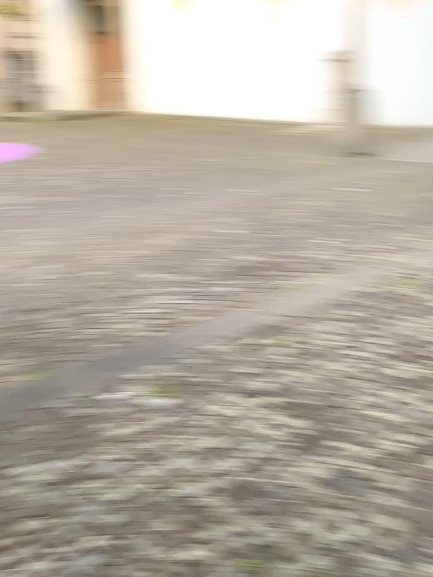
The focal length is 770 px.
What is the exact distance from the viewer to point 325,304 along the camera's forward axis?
4.80m

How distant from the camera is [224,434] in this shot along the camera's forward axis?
3.22 m

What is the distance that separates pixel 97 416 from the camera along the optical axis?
347 centimetres

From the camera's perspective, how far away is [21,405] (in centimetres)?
362

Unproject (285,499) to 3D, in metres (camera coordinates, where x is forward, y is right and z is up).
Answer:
(2.71, 0.24, -0.73)

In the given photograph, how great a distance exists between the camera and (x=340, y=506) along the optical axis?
264 centimetres

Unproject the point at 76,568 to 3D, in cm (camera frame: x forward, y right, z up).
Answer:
(240, -43, -86)

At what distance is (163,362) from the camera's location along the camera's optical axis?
409cm

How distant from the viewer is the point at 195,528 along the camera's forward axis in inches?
101

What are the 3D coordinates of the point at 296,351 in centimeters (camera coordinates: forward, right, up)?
(409, 42, -33)

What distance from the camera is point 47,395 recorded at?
12.3ft

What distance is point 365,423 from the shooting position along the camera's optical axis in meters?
3.23
